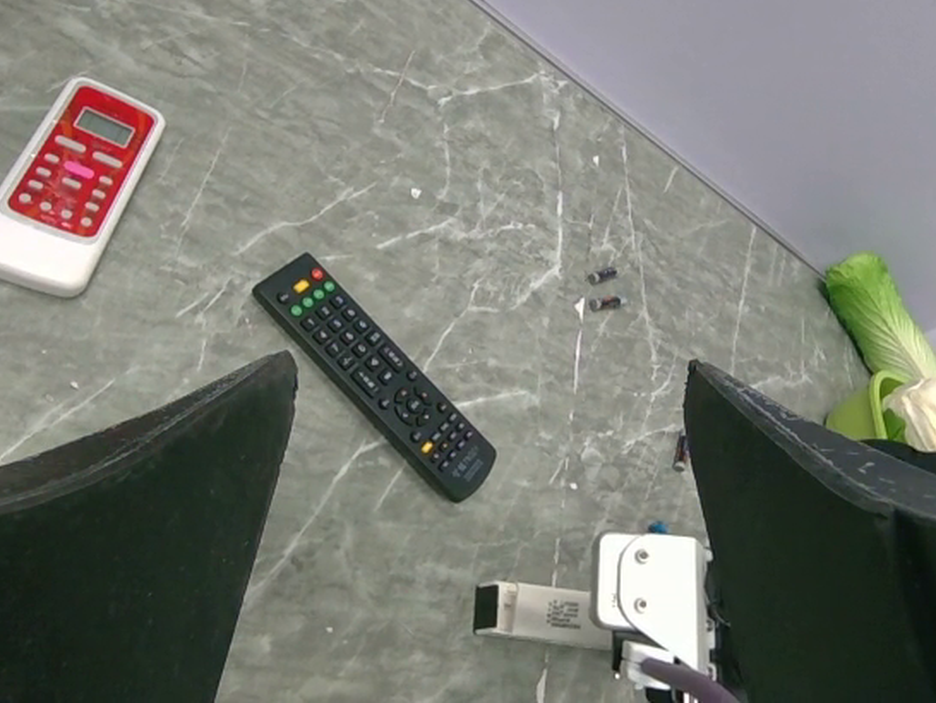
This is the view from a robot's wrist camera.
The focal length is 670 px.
How far must the fingertips go to be at the white remote? Tell me briefly.
About 31.0cm.

